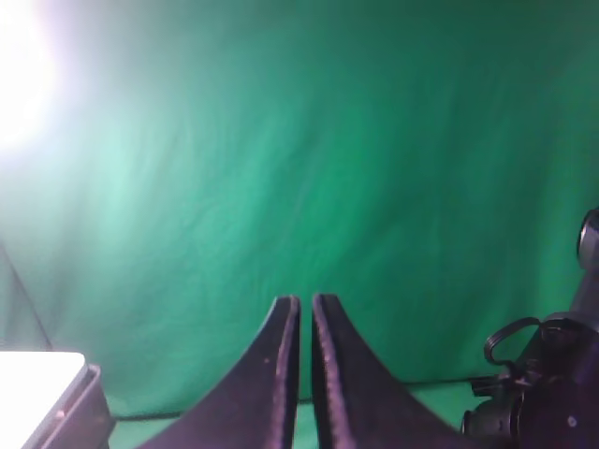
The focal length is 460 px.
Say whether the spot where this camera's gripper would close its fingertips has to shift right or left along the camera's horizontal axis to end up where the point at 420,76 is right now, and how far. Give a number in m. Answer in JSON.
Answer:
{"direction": "right", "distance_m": 0.152}

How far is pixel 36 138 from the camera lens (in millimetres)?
644

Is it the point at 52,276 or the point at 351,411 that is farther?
the point at 52,276

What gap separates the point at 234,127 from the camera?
62.1 cm

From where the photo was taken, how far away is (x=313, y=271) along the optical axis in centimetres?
70.1

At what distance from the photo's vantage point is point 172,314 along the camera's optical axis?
2.439 ft

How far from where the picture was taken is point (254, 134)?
62.3 cm

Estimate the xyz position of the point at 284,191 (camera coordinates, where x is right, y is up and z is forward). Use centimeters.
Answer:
(-2.1, 2.5, 65.2)

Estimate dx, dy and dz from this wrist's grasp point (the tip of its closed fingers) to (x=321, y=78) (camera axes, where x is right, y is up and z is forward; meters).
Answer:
(0.026, 0.200, 0.471)

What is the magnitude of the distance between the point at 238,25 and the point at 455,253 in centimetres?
44.4

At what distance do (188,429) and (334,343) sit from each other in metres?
0.035

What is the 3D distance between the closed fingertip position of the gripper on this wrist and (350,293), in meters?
0.609

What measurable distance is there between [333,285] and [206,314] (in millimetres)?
210

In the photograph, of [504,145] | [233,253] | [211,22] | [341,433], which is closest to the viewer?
[341,433]

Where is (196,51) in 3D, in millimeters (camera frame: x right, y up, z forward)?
(-131, 199, 585)

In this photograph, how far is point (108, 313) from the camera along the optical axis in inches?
29.63

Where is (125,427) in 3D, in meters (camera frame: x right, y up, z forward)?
(-0.308, -0.388, 0.824)

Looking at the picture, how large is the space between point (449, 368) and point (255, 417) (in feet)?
2.688

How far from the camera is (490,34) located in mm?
573

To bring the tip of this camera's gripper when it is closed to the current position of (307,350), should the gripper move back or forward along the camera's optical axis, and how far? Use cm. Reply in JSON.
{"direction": "back", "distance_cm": 1.8}

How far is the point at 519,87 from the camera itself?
59.7 cm

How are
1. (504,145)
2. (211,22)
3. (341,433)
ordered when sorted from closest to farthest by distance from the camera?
(341,433), (211,22), (504,145)

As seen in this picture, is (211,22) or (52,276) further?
(52,276)

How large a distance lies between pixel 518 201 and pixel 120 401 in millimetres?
737

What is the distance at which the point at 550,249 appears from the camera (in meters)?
0.695

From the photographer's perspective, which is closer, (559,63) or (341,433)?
(341,433)

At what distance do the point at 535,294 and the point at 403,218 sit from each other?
10.17 inches
